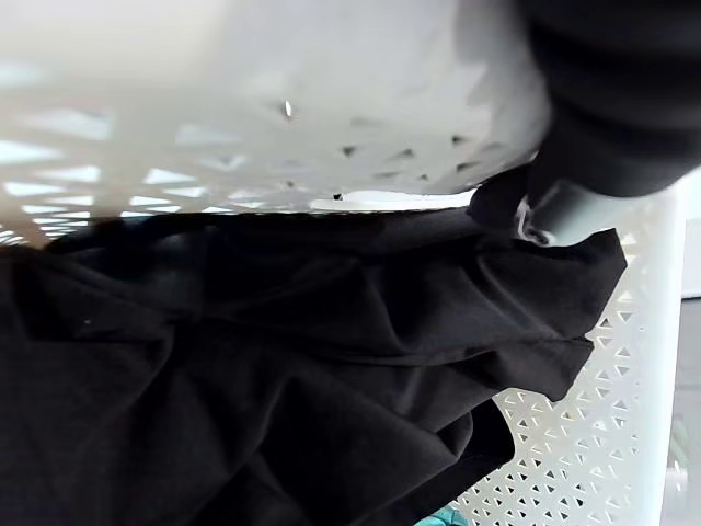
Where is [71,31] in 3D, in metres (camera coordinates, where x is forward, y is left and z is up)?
(0.023, 0.020, 0.017)

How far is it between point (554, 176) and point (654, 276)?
0.099 m

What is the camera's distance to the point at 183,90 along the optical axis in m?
0.030

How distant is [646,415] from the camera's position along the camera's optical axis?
11.9 centimetres

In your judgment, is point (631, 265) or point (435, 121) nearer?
point (435, 121)

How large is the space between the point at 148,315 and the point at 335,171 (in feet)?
0.162

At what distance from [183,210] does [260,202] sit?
1.6 cm

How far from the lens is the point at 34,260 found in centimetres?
6.3

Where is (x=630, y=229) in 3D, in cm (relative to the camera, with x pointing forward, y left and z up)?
(11.2, -9.2, 1.5)

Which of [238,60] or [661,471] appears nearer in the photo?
[238,60]

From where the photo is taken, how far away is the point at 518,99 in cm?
3.7

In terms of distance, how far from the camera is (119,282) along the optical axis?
6.6 cm

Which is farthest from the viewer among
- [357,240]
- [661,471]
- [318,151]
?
[661,471]

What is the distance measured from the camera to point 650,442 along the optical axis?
12.0 centimetres

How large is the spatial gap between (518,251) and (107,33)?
0.333 feet

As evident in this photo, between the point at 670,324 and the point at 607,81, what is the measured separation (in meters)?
0.130

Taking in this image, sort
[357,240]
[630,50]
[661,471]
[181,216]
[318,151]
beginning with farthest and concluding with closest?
[661,471] → [357,240] → [181,216] → [318,151] → [630,50]

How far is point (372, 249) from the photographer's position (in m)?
0.095

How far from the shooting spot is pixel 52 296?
0.204 feet

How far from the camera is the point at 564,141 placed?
0.123ft

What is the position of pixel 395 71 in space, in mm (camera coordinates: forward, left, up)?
(30, -3, 18)

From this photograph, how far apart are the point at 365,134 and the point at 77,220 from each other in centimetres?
6.0
